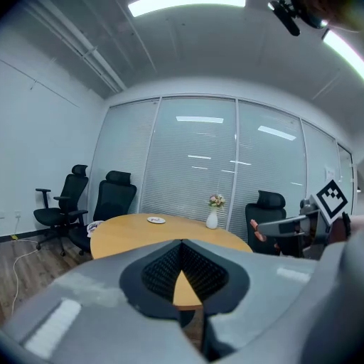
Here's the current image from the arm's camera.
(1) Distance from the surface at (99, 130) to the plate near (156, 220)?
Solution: ~1953 mm
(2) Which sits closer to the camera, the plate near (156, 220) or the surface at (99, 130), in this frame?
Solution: the plate near (156, 220)
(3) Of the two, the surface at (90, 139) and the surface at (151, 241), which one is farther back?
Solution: the surface at (90, 139)
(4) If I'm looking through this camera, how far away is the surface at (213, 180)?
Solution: ~1182 mm
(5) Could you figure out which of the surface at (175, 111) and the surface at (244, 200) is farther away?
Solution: the surface at (175, 111)
